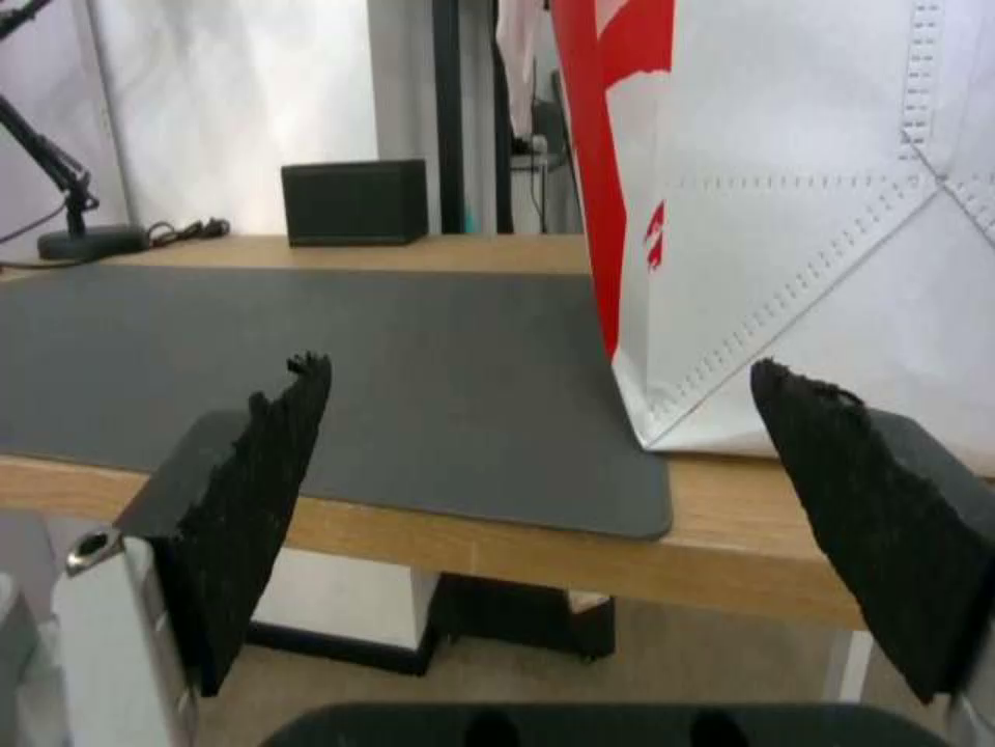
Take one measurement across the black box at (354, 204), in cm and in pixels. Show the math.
True size ≈ 22.5 cm
Edges: (285, 207), (426, 201)
Apparent size = √((426 − 285)² + (207 − 201)²) = 141 px
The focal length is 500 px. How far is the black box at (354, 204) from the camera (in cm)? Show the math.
Depth = focal length × true size ÷ apparent size = 500 × 22.5 ÷ 141 = 79.8 cm
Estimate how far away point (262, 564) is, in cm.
9.4
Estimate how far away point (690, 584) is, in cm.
20.5
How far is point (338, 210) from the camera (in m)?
0.786
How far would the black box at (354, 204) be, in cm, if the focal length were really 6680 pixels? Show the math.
Depth = focal length × true size ÷ apparent size = 6680 × 22.5 ÷ 141 = 1066.0 cm
